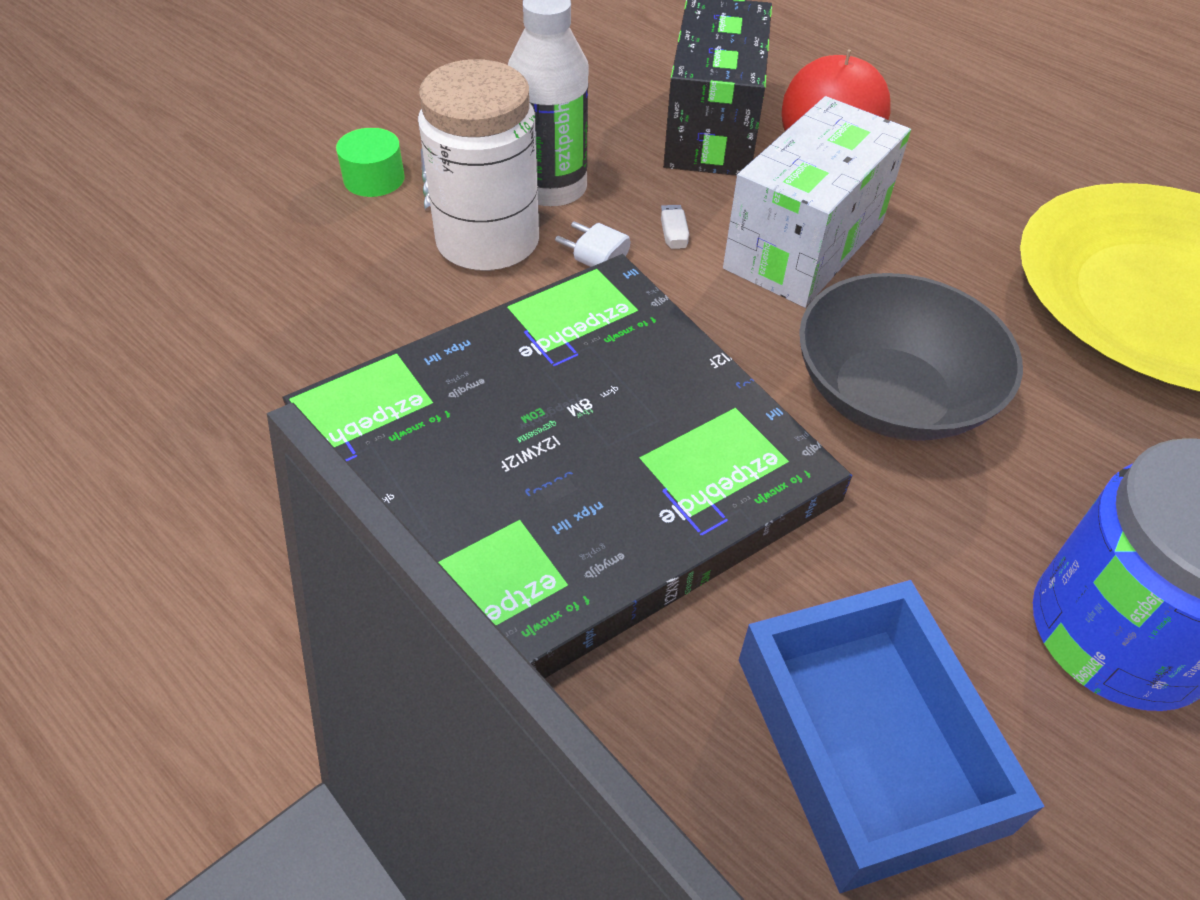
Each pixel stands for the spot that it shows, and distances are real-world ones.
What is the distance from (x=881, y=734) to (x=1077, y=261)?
0.388m

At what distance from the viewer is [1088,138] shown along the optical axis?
754 millimetres

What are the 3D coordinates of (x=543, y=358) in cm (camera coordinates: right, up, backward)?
(-3.3, 5.3, -55.5)

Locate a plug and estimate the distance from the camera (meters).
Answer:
[674, 226], 0.657 meters

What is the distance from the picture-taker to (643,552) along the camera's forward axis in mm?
472

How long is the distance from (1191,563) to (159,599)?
467 mm

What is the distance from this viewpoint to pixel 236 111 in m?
0.754

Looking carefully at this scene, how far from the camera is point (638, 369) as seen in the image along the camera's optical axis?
551mm

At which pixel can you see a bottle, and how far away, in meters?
[555,99], 0.621 meters

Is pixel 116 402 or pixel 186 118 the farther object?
pixel 186 118

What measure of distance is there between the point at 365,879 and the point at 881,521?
311 mm

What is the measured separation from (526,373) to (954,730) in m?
0.289

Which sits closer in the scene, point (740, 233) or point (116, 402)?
point (116, 402)

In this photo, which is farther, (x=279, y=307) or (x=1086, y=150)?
(x=1086, y=150)

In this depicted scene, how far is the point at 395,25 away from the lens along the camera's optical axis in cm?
84.4

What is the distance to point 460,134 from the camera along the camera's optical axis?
55.7 centimetres

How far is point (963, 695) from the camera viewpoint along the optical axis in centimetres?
41.6

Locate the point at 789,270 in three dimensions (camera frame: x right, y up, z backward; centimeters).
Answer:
(12.1, 11.5, -61.1)

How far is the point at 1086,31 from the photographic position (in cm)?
86.3
